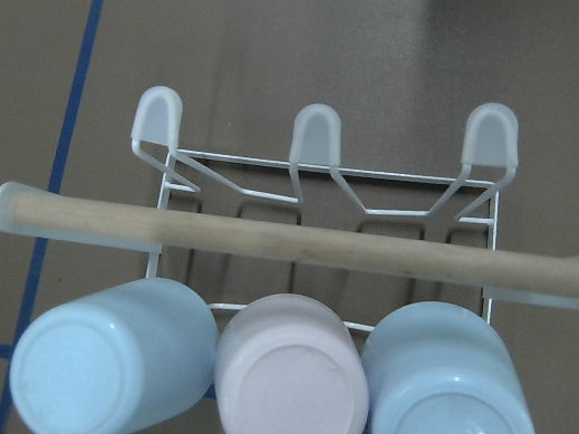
### Tell me how far into the scene the point at (488, 122) sits, measured from the camera.
a) 543mm
b) 120mm
c) 329mm
d) 199mm
d)

### What's the distance between the point at (80, 106) and the point at (500, 397)?
a) 351mm
b) 705mm
a)

### Say which is more distant from the camera: the point at (199, 261) or the point at (461, 395).
a) the point at (461, 395)
b) the point at (199, 261)
b)

### Checking: how far is the point at (500, 397) from my camera right now?
a) 388mm
b) 181mm
b)

### What distance separates the point at (205, 185) from the camera?
a) 375mm
b) 587mm
a)

